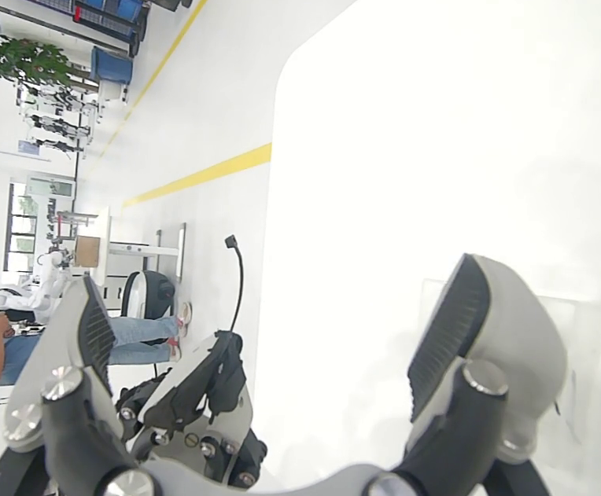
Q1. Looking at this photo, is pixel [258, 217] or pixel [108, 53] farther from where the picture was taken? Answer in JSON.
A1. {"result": "pixel [108, 53]"}

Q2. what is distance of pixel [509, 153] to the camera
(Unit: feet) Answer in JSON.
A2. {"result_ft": 0.9}

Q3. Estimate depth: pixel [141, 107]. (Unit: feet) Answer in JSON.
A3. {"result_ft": 13.9}

